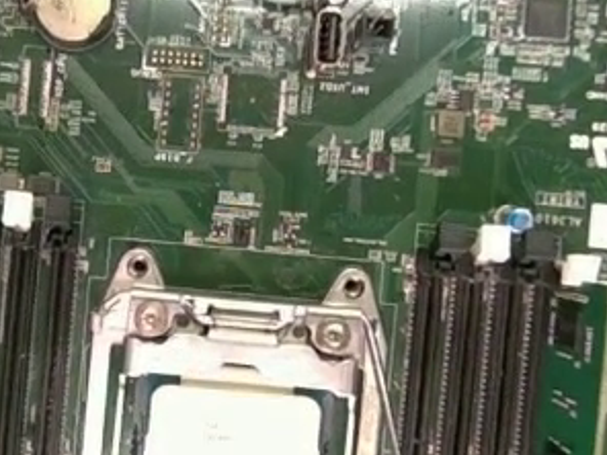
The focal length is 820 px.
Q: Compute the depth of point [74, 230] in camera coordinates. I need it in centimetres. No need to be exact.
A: I'd estimate 20 centimetres.
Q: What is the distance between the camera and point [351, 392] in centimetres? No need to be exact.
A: It's roughly 21 centimetres from the lens.
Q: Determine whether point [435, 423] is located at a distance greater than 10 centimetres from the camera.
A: yes
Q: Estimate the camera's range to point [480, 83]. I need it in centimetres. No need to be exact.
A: Approximately 22 centimetres.
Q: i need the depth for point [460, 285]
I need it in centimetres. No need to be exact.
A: Maybe 22 centimetres.
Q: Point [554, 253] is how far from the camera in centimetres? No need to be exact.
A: 21 centimetres, roughly.
